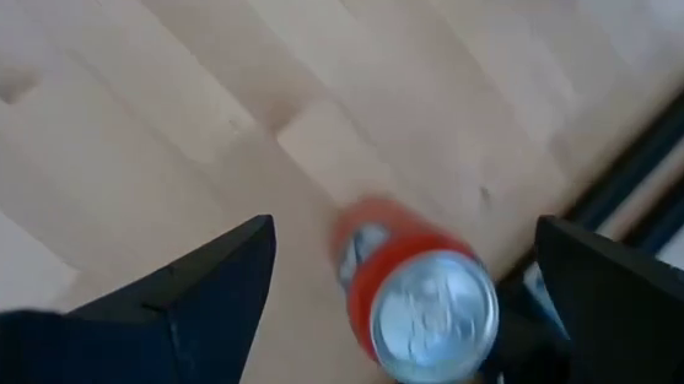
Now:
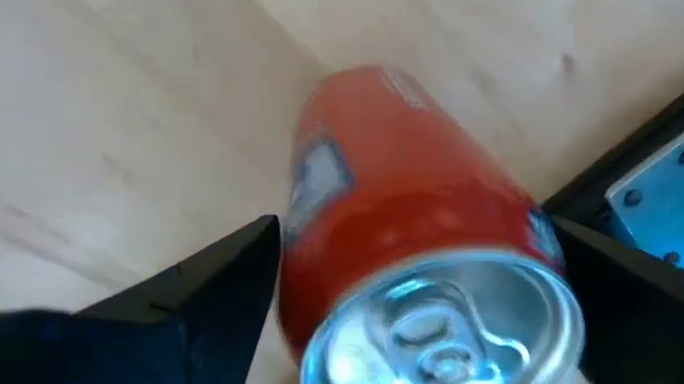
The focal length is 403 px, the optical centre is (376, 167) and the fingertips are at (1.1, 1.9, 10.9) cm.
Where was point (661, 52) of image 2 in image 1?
[541, 187]
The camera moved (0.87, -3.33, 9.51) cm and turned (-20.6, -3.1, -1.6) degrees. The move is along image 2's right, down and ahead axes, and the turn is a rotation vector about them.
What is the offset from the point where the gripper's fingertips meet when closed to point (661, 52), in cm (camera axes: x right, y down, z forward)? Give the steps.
In image 1: (541, 187)
Lens distortion: small
Without the rotation = (541, 187) rotated by (20.6, 3.1, 1.6) degrees = (577, 42)
Disparity in x = 577 - 661 = -84 px
Pixels from centre = 577 - 376 = 201 px
Depth = (focal length · move right - pixels from centre · move ahead) / disparity = (403 · 0.87 - 201 · 9.51) / (-84) = (350.61 - 1911.51) / (-84) = -1560.9 / (-84) = 18.6 cm
Right of the camera ≈ 13.3 cm
Down from the camera ≈ -5.4 cm
Offset = (right, down, depth) - fingertips = (13.3, -5.4, 18.6) - (1.1, 1.9, 10.9) = (12.2, -7.3, 7.7) cm
Between the fingers? no
